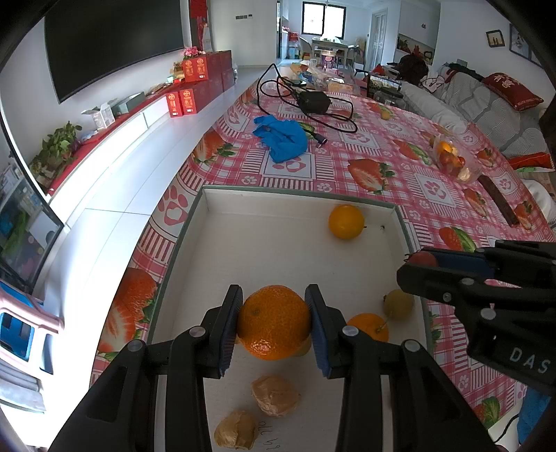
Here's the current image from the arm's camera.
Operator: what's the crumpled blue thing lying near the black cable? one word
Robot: cloth
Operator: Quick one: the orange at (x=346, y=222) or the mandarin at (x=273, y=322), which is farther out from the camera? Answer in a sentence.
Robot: For the mandarin at (x=273, y=322) versus the orange at (x=346, y=222), the deeper object is the orange.
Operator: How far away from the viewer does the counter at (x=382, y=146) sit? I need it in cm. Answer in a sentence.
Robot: Along the camera's viewing axis, the counter at (x=382, y=146) is 34.3cm out.
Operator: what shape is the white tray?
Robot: rectangular, rounded corners
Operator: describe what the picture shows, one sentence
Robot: A black gripper holds a round orange fruit over a white tray with more produce in it, on a table with a red and white patterned cloth in a living space, while another black arm reaches in from the right.
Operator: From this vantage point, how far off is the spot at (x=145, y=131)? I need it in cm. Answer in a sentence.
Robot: Relative to the camera, the spot at (x=145, y=131) sits at a depth of 146.6cm.
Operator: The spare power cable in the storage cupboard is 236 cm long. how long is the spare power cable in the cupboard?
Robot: The spare power cable is 236 cm long.
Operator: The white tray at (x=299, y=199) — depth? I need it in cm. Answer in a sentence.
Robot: The estimated depth of the white tray at (x=299, y=199) from the camera is 21.0cm.
